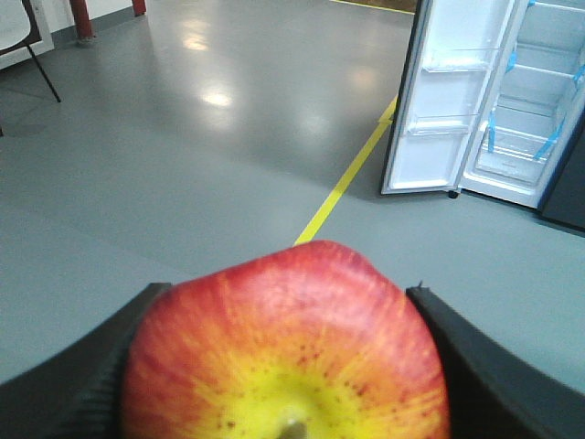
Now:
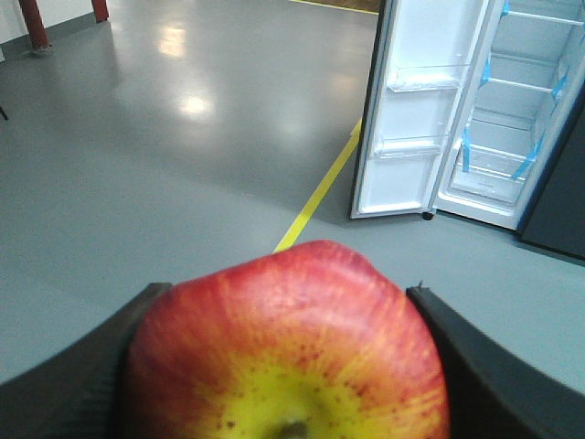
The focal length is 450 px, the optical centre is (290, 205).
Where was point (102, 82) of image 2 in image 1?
[143, 70]
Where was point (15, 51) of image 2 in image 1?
[63, 41]
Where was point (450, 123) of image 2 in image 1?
[478, 104]
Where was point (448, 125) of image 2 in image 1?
[476, 106]
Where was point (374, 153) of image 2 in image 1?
[407, 131]
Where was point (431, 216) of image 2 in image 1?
[457, 194]
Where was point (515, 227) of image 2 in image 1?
[535, 205]
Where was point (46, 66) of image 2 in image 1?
[90, 54]
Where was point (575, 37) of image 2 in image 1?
out of view
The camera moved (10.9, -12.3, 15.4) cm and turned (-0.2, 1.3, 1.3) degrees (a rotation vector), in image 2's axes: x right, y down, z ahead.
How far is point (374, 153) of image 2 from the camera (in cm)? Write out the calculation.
In image 1: (407, 131)
Lens distortion: small
With the camera's turn undone = (407, 131) rotated by (0.2, -1.3, -1.3) degrees = (395, 127)
Parallax in y = 127 - 153 = -26 px
Pixels from centre = 127 - 205 = -78 px
Depth = (focal length × move down - pixels from centre × move ahead) / parallax = (450 × (-12.3) - (-78) × 15.4) / (-26) = (-5535 - (-1201.2)) / (-26) = -4333.8 / (-26) = 166.7 cm
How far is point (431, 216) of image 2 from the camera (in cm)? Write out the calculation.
In image 1: (457, 194)
Lens distortion: small
With the camera's turn undone = (457, 194) rotated by (0.2, -1.3, -1.3) degrees = (445, 189)
Parallax in y = 189 - 216 = -27 px
Pixels from centre = 189 - 205 = -16 px
Depth = (focal length × move down - pixels from centre × move ahead) / parallax = (450 × (-12.3) - (-16) × 15.4) / (-27) = (-5535 - (-246.4)) / (-27) = -5288.6 / (-27) = 195.9 cm
